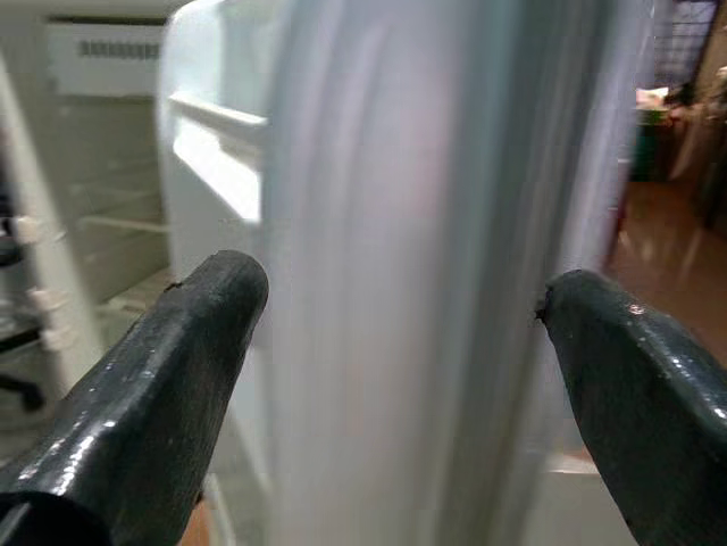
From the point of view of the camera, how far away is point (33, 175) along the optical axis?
660 millimetres

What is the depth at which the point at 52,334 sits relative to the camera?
72.3 cm

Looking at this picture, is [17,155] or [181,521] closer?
[181,521]

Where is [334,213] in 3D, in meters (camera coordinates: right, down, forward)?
(-0.009, -0.017, 0.142)

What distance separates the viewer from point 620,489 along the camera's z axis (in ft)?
0.238

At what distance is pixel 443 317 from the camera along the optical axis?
0.493ft

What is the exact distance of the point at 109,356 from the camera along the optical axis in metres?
0.070

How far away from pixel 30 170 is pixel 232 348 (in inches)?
29.39

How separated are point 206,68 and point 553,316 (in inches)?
16.20

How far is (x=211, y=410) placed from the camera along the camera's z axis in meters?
0.076

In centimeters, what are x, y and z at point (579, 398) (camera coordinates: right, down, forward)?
(4.0, 2.4, 8.4)

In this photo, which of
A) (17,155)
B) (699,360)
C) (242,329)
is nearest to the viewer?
(699,360)

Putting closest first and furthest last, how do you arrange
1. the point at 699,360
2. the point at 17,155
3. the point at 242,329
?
1. the point at 699,360
2. the point at 242,329
3. the point at 17,155

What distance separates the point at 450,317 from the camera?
5.89 inches

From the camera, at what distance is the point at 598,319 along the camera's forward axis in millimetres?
81

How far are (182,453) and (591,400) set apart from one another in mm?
67

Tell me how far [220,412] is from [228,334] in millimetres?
15

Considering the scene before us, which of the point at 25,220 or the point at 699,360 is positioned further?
the point at 25,220

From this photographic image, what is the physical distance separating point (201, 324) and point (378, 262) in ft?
0.265

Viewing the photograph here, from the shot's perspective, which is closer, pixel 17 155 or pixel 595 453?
pixel 595 453

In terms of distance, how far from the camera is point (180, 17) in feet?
1.318

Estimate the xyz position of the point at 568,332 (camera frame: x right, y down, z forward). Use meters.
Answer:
(0.041, 0.013, 0.092)
